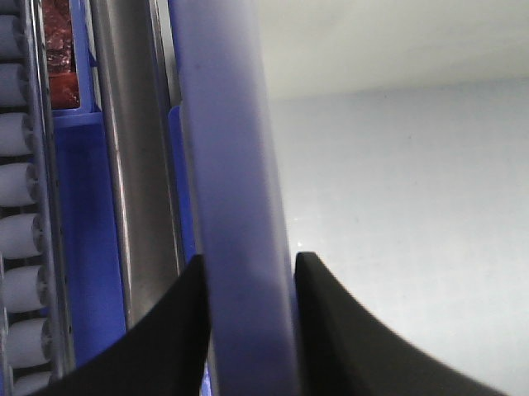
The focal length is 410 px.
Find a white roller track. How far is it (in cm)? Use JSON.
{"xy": [17, 176], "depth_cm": 27.3}
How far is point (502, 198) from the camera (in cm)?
31.3
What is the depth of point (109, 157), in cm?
25.8
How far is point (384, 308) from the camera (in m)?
0.290
